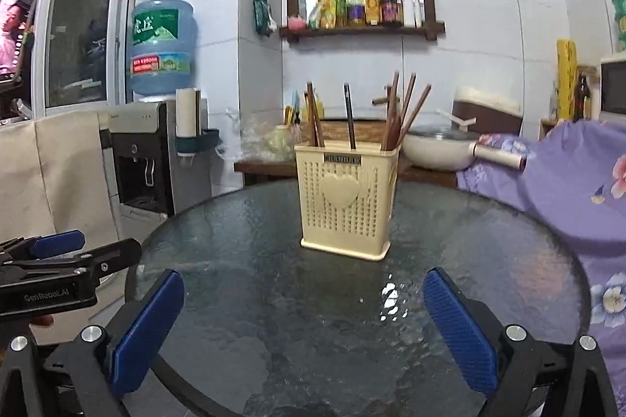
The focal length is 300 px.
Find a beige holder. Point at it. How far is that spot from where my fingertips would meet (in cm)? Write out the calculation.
Where the fingertips would meet: pixel (304, 266), depth: about 12.9 cm
Beige holder: pixel (346, 188), depth: about 40.3 cm
Ahead = object depth - fingertip depth = 40.3 - 12.9 = 27.4 cm
Right of the fingertips: about 6.0 cm
Down from the fingertips: about -3.0 cm
Total distance = sqrt(ahead^2 + right^2 + down^2) = sqrt(27.4^2 + 6.0^2 + (-3.0)^2) = 28.2 cm
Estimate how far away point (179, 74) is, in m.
1.027
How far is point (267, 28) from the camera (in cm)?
113.3
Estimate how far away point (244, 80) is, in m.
1.133
